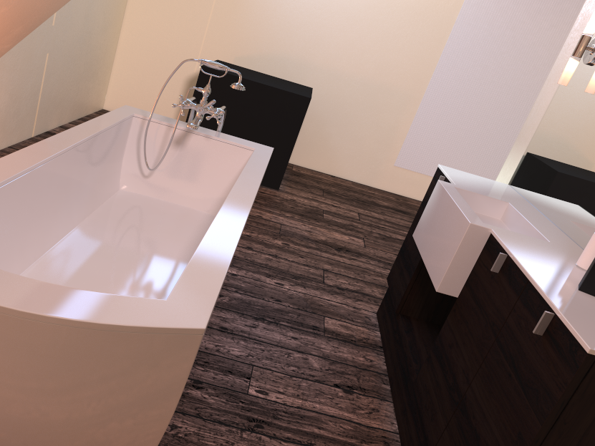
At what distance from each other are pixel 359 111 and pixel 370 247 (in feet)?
6.54

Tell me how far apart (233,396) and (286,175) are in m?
3.54

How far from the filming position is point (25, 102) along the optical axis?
426 centimetres

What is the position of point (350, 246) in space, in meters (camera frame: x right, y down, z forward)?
(0.36, 0.16, 4.31)

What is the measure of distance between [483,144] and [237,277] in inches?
142

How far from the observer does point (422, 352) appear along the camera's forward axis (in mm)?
2624

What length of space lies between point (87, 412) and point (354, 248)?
3003 mm

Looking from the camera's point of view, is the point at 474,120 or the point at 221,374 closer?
the point at 221,374

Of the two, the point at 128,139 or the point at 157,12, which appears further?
the point at 157,12

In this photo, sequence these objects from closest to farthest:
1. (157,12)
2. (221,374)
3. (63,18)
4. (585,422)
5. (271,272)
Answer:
(585,422) < (221,374) < (271,272) < (63,18) < (157,12)

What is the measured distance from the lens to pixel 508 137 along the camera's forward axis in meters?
6.02

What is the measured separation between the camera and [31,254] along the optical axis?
2.17 metres

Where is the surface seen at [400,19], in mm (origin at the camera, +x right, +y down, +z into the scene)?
(920, -1813, 5736)

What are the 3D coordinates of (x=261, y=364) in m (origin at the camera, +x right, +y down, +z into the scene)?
(-0.15, 0.58, 2.57)

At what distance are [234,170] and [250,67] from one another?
295cm

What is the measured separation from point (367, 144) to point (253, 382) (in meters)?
4.00

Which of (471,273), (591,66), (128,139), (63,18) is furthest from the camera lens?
(63,18)

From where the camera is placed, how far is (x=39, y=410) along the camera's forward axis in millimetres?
1397

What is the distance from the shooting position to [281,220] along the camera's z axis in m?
4.40

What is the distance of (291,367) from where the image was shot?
262 cm

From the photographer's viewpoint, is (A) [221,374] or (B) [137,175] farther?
(B) [137,175]

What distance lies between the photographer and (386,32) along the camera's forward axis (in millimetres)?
5773

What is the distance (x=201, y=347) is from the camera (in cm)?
256
